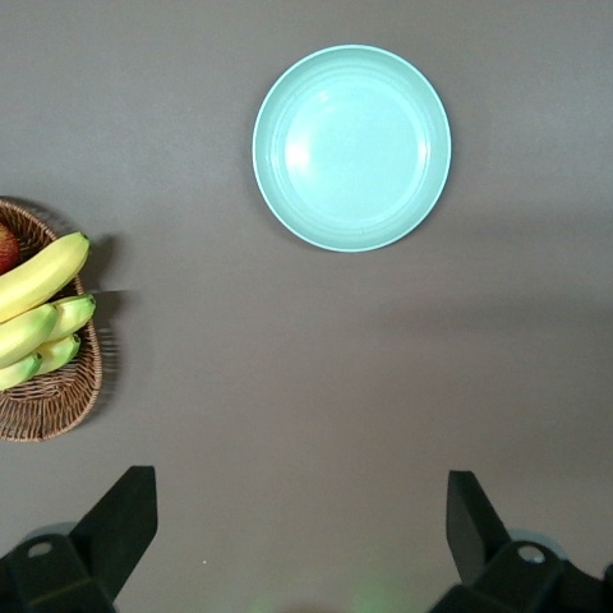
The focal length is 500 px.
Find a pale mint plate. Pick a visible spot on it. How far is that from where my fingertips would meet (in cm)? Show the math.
Where the fingertips would meet: pixel (302, 499), depth ≈ 16.4 cm
Pale mint plate: pixel (353, 147), depth ≈ 51.1 cm
Forward = object depth - fingertip depth = 51.1 - 16.4 = 34.7 cm
Right of the fingertips ≈ 3.0 cm
Down from the fingertips ≈ -23.2 cm
Total distance = √(forward² + right² + down²) = √(34.7² + 3.0² + (-23.2)²) = 41.8 cm
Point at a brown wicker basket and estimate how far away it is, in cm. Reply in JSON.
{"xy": [36, 408], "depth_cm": 57.6}
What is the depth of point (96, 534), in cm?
11.4
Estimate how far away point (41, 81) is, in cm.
49.9
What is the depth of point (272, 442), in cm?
60.1
